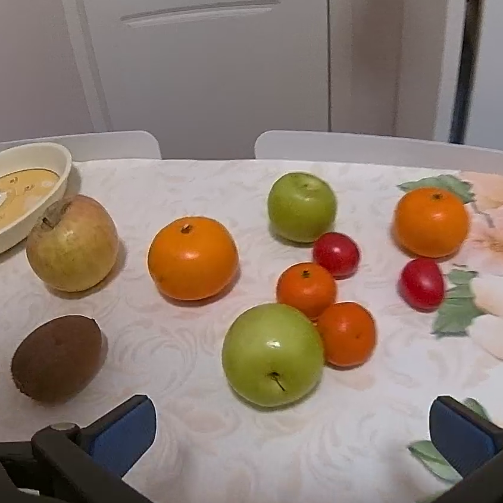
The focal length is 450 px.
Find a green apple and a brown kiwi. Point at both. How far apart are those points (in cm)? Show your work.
Green apple: pixel (271, 357), depth ≈ 21.8 cm
Brown kiwi: pixel (56, 360), depth ≈ 23.4 cm
Difference across the image ≈ 12.8 cm
Depth difference = 23.4 − 21.8 = 1.6 cm
Total distance = √(difference across the image² + depth difference²) = √(12.8² + 1.6²) = 12.9 cm
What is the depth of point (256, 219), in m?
0.37
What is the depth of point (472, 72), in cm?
38.7
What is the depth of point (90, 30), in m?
1.12
